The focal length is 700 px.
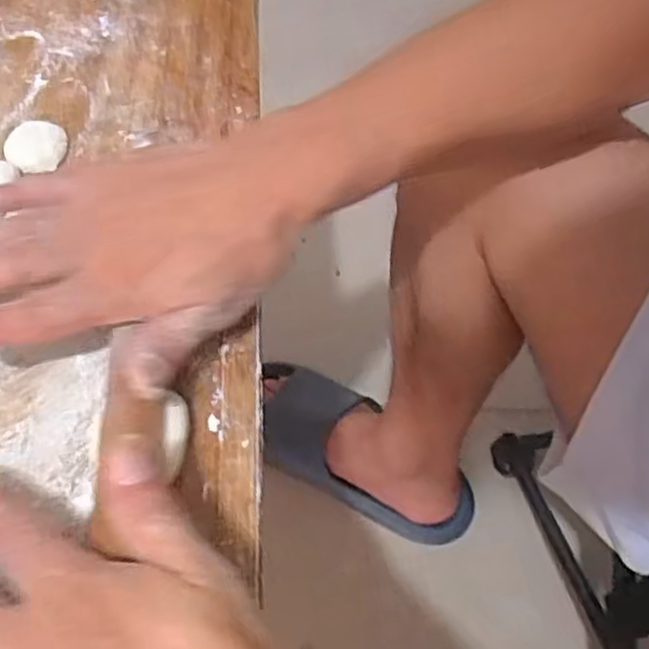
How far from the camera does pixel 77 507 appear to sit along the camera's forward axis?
1.034ft

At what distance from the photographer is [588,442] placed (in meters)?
0.509

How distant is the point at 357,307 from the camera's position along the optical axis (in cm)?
90.3

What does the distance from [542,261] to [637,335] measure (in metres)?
0.068

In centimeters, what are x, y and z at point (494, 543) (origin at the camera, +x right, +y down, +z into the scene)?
(17.0, 21.7, 80.9)

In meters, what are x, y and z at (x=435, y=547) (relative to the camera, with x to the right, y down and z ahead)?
(0.109, 0.222, 0.801)

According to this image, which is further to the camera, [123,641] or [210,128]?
[210,128]

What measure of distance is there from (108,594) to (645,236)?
1.192 ft

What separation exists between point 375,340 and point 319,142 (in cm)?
60.1

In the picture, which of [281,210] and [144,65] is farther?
[144,65]

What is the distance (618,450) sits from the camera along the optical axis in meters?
0.492

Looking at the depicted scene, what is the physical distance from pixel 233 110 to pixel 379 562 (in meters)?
0.528

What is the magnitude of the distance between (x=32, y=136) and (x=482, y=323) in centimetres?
34.0

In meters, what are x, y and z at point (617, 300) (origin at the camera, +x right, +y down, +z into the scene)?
(0.177, -0.020, 0.459)

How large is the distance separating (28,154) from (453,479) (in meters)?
0.506

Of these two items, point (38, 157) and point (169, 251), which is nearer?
point (169, 251)

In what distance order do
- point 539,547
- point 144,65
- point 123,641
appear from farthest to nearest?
point 539,547 → point 144,65 → point 123,641

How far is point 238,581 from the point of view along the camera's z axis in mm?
255

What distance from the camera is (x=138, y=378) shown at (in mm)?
286

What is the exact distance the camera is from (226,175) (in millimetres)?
322

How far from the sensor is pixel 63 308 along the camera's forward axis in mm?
301

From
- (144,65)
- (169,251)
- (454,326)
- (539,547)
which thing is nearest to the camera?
(169,251)

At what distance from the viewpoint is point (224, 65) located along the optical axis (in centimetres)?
45.2
